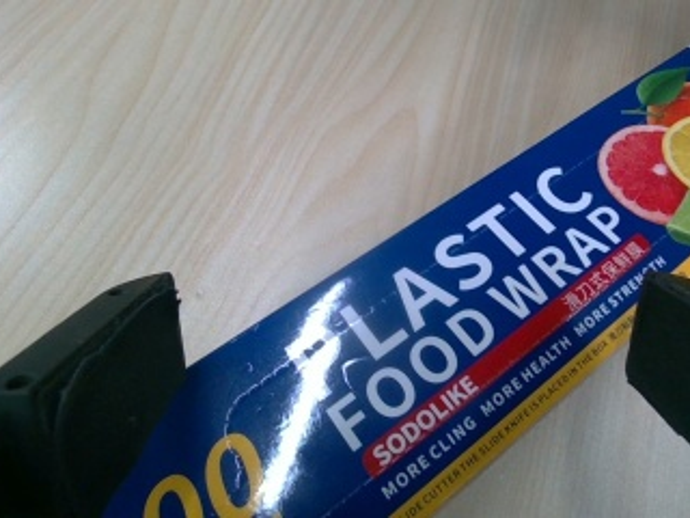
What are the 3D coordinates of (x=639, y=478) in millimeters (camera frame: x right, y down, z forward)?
(89, 66, 138)

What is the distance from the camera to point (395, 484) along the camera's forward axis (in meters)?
0.089

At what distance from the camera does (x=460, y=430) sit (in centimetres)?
9.3

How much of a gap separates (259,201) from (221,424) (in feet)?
0.351

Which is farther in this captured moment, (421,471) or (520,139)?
(520,139)

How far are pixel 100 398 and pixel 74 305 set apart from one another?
108 millimetres

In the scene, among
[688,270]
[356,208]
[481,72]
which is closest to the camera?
[688,270]

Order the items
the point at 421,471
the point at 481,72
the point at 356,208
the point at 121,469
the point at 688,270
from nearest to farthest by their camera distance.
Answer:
the point at 121,469 → the point at 421,471 → the point at 688,270 → the point at 356,208 → the point at 481,72

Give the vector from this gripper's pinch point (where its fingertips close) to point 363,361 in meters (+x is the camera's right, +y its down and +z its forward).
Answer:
(-0.009, 0.014, -0.014)

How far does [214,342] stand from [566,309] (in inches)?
4.15

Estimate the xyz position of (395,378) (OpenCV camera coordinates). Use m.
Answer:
(0.011, 0.025, 0.098)

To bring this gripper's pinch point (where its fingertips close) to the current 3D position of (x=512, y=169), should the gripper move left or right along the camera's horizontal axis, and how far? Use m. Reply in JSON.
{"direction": "right", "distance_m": 0.031}

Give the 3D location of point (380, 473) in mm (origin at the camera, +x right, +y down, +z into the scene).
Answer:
(7, 41, 90)

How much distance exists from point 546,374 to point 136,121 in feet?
0.580

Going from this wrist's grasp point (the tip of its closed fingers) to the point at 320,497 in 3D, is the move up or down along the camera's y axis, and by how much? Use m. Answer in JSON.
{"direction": "down", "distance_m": 0.037}

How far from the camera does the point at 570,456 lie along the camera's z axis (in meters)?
0.141

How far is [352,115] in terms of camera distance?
0.196m

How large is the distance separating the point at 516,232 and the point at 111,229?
0.138 metres

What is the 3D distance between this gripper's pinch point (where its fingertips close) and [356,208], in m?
0.069

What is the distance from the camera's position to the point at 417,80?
20.6cm

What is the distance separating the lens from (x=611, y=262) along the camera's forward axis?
110 millimetres

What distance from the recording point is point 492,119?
0.198 metres

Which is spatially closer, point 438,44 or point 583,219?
point 583,219

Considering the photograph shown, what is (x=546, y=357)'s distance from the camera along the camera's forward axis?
100mm

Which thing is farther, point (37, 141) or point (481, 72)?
point (481, 72)

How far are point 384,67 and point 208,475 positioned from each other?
183 millimetres

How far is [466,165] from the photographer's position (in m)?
0.187
